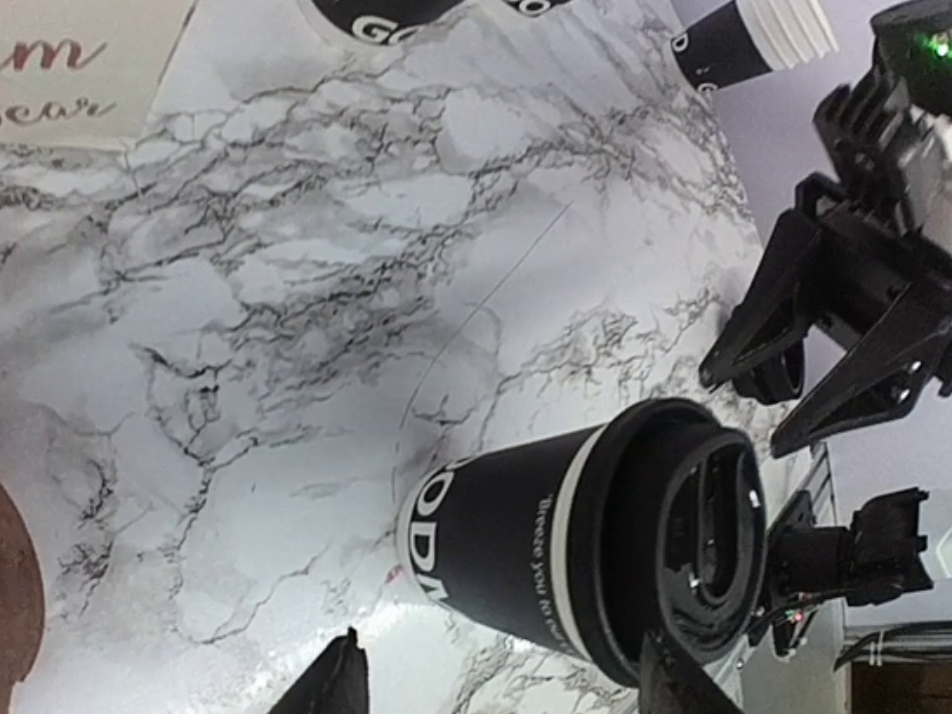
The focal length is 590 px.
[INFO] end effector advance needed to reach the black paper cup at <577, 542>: 2 inches
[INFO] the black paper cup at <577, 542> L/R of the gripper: right
